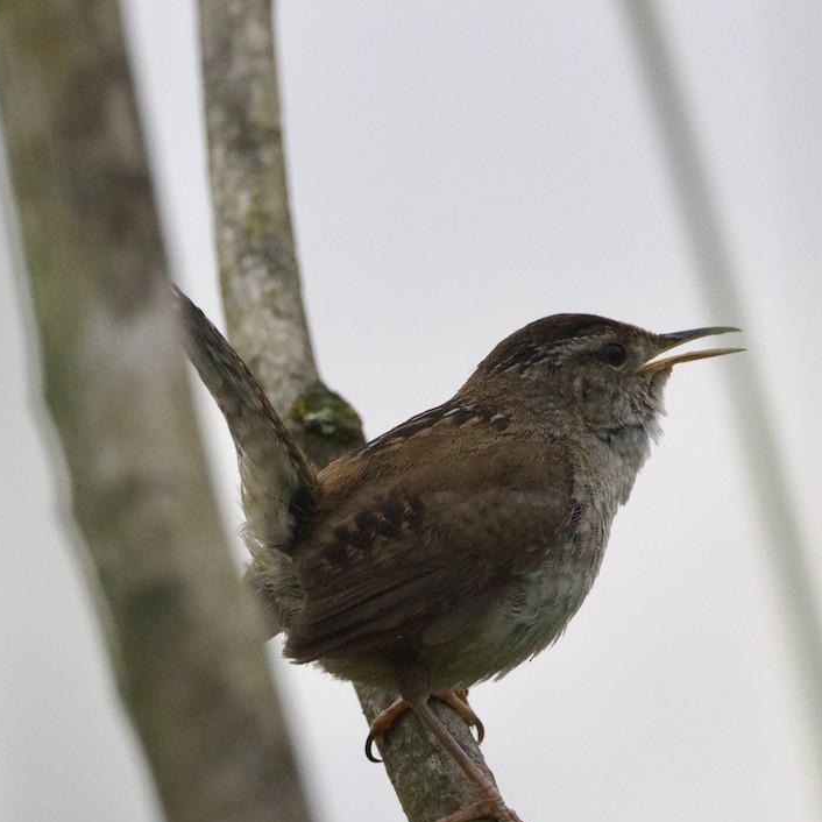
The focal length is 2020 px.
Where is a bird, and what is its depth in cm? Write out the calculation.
Pixel: (447, 519)
Edge pixels: (284, 653), (732, 327)
Apparent size = √((732 - 284)² + (653 - 327)²) = 554 px
True size ≈ 9.7 cm
Distance from the camera = focal length · true size / apparent size = 2020 · 9.7 / 554 = 35.4 cm
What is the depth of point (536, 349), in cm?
40.9
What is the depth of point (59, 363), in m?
0.17
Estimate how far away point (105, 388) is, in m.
0.17
